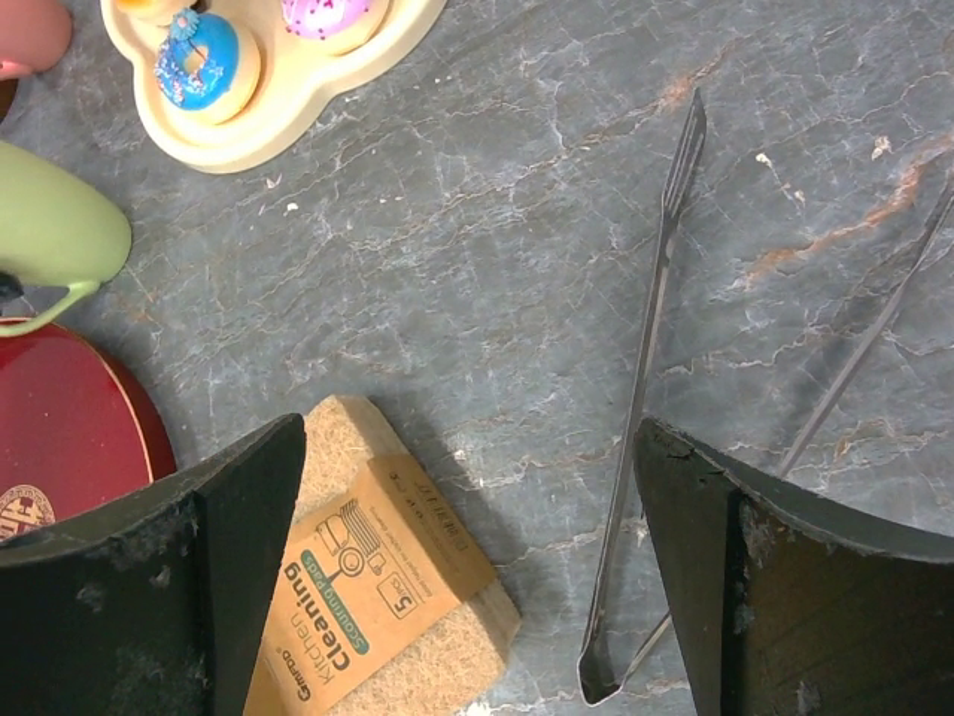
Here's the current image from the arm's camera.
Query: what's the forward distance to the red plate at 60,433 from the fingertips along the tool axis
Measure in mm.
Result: 139 mm
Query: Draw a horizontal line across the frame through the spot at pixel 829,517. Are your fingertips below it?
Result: no
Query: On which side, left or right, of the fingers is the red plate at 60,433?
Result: left
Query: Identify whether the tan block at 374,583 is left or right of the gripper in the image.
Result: left
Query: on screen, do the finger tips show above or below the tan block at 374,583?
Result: above
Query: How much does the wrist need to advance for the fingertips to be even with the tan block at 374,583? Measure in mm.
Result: 5 mm
